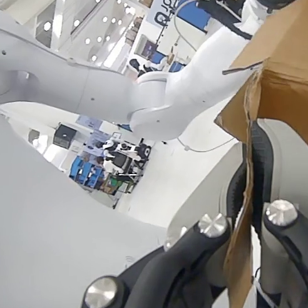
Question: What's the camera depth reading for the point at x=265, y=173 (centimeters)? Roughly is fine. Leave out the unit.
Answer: 10

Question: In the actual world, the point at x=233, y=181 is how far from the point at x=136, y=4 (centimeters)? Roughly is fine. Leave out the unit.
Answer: 671

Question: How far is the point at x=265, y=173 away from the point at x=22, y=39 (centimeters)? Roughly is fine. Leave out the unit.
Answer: 46

